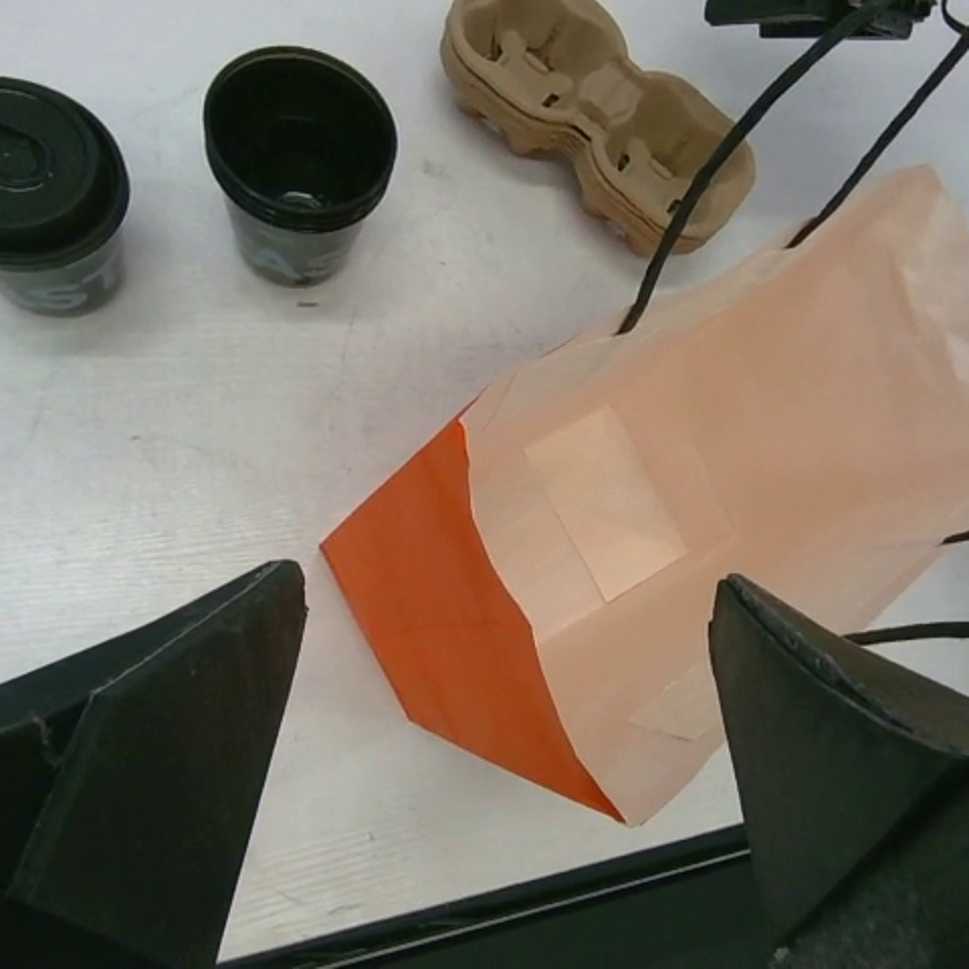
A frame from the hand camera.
Prompt: If you trim the photo inward from its left edge, which gets cut off first, the takeout coffee cup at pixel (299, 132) or the round black plastic lid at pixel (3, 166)?
(1) the takeout coffee cup (2) the round black plastic lid
Response: 2

Prompt: If this photo were mirrored horizontally, which would appear on the right, the takeout coffee cup or the round black plastic lid?
(1) the round black plastic lid (2) the takeout coffee cup
Response: 1

